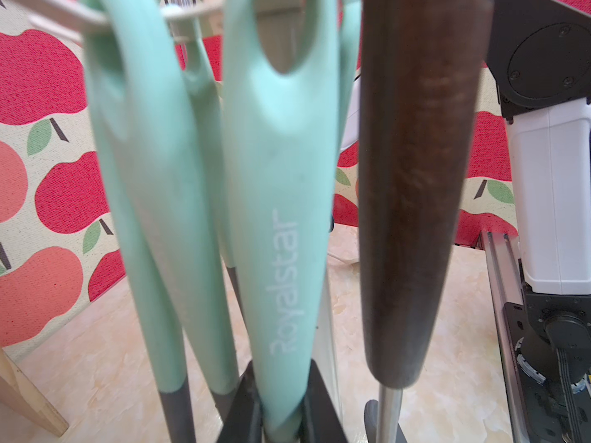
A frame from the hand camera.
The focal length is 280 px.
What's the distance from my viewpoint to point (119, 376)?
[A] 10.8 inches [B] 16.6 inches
B
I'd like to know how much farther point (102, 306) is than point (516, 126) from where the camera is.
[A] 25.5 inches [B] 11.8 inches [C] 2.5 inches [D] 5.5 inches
B
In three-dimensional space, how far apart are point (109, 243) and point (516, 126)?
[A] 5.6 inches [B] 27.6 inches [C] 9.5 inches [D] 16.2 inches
B
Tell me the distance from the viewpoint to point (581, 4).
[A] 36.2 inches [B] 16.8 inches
B
